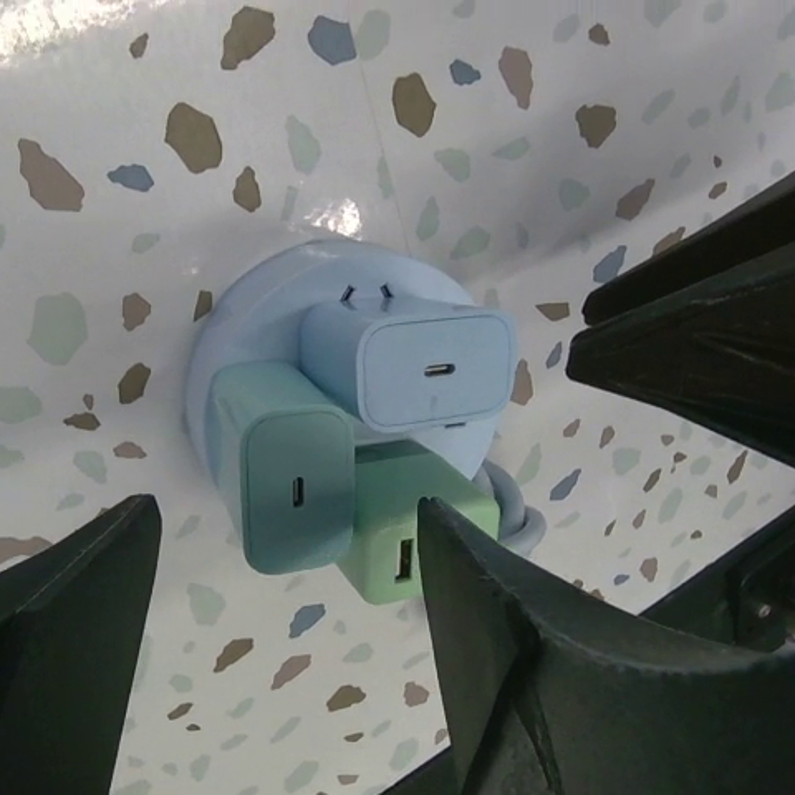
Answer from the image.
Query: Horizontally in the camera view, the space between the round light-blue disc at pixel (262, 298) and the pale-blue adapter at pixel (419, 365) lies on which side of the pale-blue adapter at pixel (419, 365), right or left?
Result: Left
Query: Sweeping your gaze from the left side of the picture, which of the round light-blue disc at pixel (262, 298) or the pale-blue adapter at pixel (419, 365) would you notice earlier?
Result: The round light-blue disc
